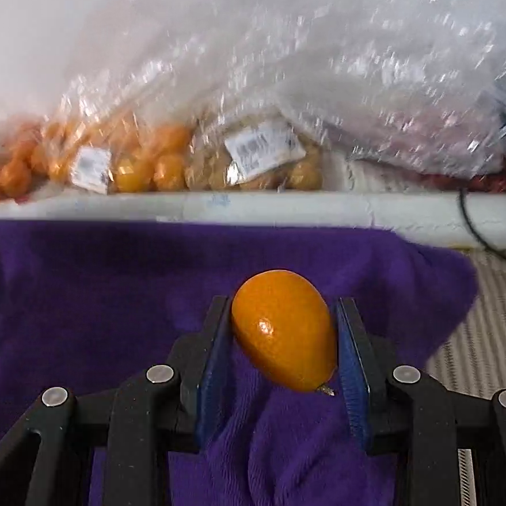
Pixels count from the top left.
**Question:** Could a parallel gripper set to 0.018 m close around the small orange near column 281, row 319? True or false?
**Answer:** False.

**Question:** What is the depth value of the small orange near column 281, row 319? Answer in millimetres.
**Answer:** About 101 mm from the camera.

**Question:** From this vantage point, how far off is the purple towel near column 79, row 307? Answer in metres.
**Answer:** Somewhere near 0.212 m.

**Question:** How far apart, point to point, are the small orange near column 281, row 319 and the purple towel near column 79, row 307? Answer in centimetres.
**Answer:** About 18.3 cm.

